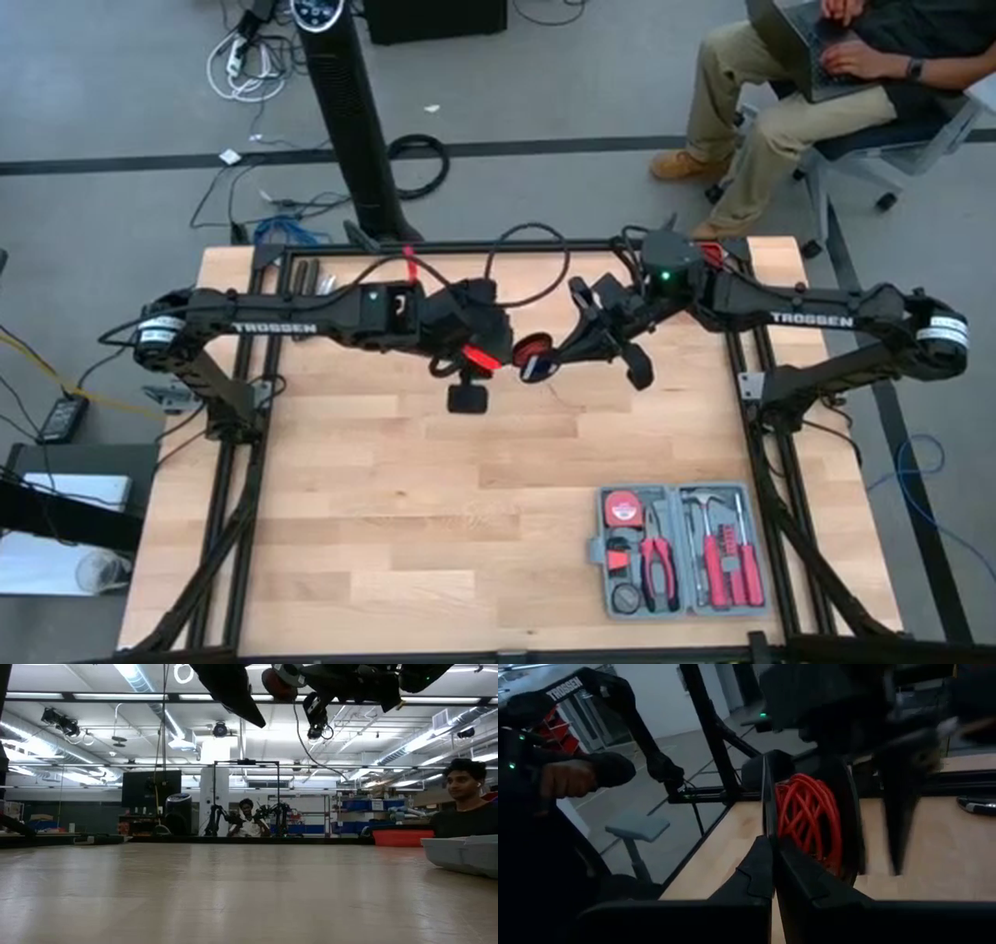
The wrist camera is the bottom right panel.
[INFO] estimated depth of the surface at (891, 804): 15.1 centimeters.
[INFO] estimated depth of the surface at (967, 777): 53.4 centimeters.
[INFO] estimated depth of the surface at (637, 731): 72.6 centimeters.
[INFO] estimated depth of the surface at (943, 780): 54.7 centimeters.
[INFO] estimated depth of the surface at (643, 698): 523.0 centimeters.
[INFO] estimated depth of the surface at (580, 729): 490.1 centimeters.
